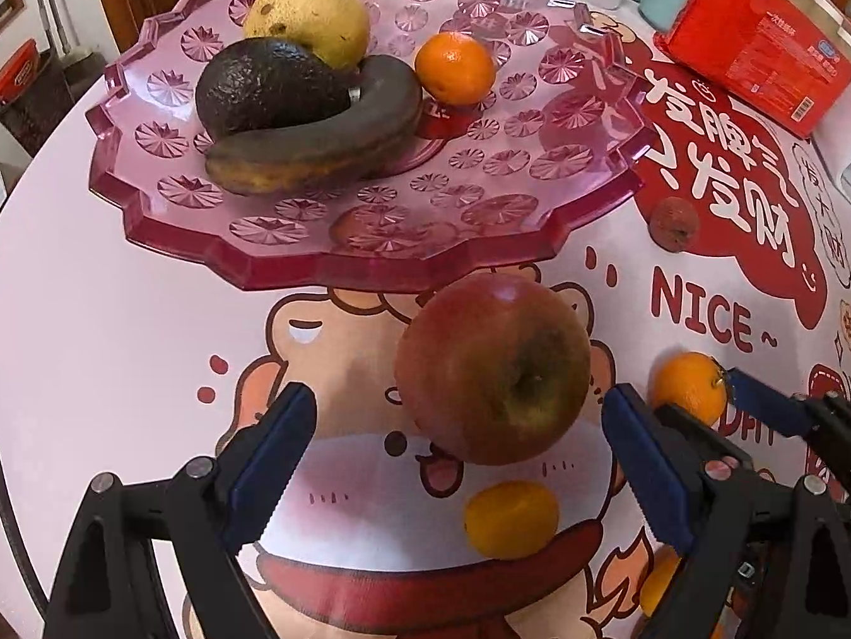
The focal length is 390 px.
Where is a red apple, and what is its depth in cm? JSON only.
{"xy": [495, 370], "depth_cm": 10.7}
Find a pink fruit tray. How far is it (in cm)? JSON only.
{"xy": [281, 253], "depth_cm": 9.6}
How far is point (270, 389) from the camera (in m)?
0.143
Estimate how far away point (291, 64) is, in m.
0.141
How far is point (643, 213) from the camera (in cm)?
21.9
